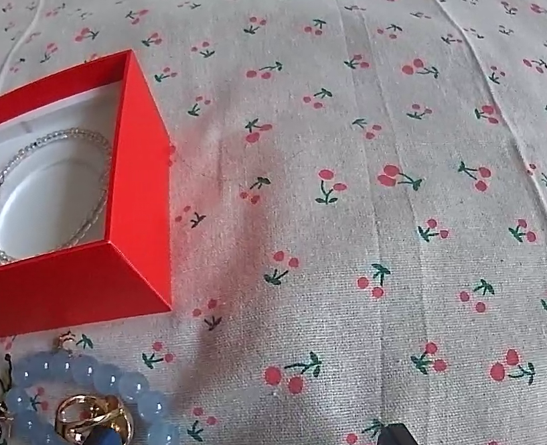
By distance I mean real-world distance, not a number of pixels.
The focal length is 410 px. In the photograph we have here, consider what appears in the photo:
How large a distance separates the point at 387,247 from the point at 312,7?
16.1cm

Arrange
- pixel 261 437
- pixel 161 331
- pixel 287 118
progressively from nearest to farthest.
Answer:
1. pixel 261 437
2. pixel 161 331
3. pixel 287 118

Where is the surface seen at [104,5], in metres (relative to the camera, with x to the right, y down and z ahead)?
(-0.120, -0.172, 0.262)

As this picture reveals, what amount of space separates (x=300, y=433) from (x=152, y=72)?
20.0cm

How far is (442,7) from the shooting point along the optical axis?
0.752ft

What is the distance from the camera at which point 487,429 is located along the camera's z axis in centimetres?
11.4

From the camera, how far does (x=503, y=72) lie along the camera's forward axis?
19.4cm

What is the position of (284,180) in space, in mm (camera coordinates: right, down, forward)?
(5, -18, 172)

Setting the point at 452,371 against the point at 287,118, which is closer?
the point at 452,371

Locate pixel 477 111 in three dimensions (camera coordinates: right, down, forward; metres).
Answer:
(0.100, -0.060, 0.183)

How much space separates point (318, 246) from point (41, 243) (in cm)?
10.4

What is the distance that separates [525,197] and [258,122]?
0.12 metres

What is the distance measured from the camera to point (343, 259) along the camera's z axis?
0.15 m

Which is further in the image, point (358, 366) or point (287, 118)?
point (287, 118)

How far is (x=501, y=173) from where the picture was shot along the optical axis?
163 millimetres

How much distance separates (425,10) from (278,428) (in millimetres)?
250

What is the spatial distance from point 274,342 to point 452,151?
4.49 inches

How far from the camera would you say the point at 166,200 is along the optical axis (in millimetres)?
174

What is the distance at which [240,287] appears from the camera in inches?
5.93

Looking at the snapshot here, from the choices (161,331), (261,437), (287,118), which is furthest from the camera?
(287,118)

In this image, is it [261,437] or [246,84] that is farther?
[246,84]

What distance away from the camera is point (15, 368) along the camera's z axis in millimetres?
147

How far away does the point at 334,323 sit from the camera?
138 millimetres
